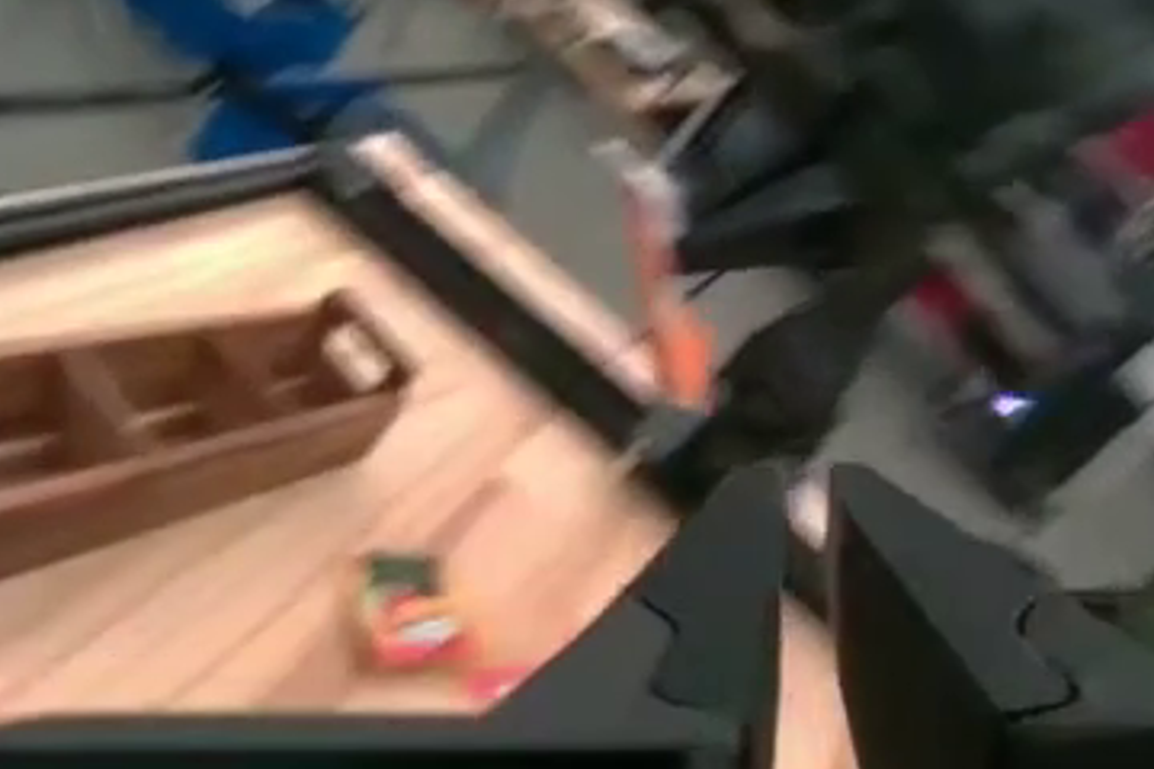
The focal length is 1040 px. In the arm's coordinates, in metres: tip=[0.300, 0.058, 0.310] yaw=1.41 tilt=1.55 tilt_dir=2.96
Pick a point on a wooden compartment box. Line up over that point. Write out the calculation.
Wooden compartment box: at (100, 437)
Where the gripper would land: below the picture
Offset right in the picture ≈ -0.124 m
Offset up in the picture ≈ 0.286 m
Picture right, in the arm's axes = (cos(yaw), sin(yaw)) = (cos(1.41), sin(1.41)) = (0.160, 0.987)
Picture up, in the arm's axes = (-sin(yaw), cos(yaw)) = (-0.987, 0.160)
Move = offset right × picture right + offset up × picture up = -0.124 × (0.160, 0.987) + 0.286 × (-0.987, 0.160) = (-0.302, -0.077) m
Goal = tip + move = (0.300, 0.058) + (-0.302, -0.077) = (-0.002, -0.019) m
Distance to move = √((-0.302)² + (-0.077)²) = 0.312 m
Lined up already (within 0.02 m)? 0.312 ≥ 0.02, so no
